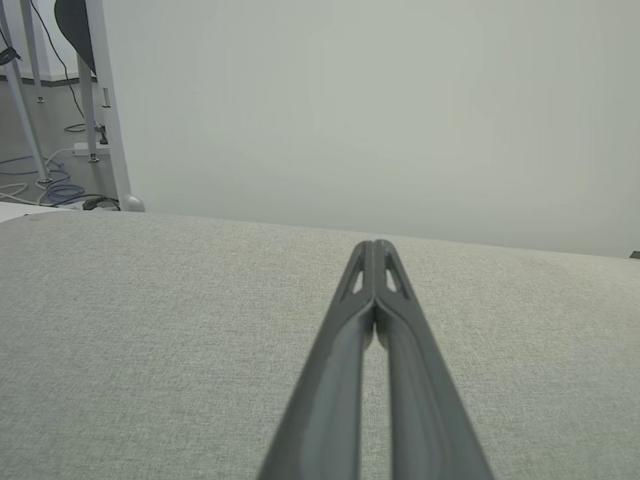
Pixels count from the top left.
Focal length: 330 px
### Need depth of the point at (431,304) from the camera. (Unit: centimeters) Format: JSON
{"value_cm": 32.7}

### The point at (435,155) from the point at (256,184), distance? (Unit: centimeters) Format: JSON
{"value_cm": 36.3}

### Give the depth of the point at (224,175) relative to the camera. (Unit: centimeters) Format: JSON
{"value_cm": 67.8}

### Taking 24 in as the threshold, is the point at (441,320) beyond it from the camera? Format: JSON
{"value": false}

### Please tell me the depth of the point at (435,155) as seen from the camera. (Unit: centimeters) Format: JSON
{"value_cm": 60.8}

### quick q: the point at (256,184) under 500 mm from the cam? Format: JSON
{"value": false}

